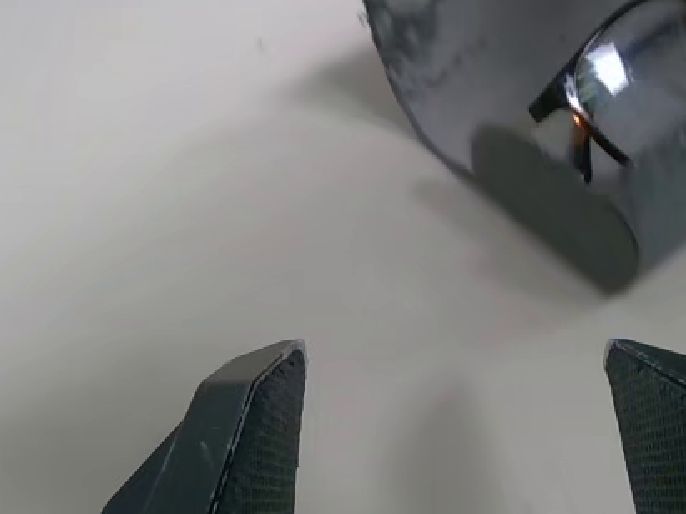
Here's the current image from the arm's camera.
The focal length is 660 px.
distance camera to the point at (424, 226) - 18 cm
range the point at (424, 226) to the point at (461, 501) - 8 cm
range to the point at (354, 156) - 20 cm
the point at (651, 156) compared to the point at (630, 454), nearer - the point at (630, 454)
the point at (663, 296) depth estimate - 15 cm
camera-to-point at (461, 501) distance - 13 cm
estimated depth of the point at (618, 372) - 10 cm
true distance the point at (630, 454) to the point at (354, 156) - 13 cm
